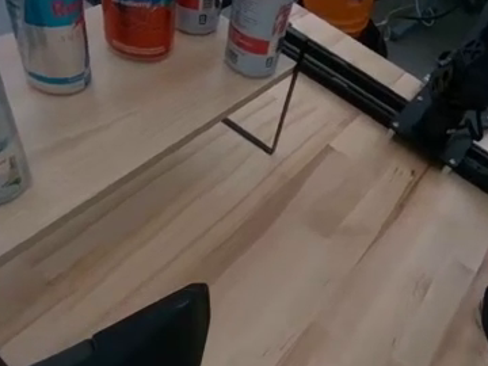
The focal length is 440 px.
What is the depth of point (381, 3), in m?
2.796
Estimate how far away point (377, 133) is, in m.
0.714
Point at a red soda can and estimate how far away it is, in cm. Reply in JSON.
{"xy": [152, 27], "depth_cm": 40.5}
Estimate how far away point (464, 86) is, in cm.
60.4
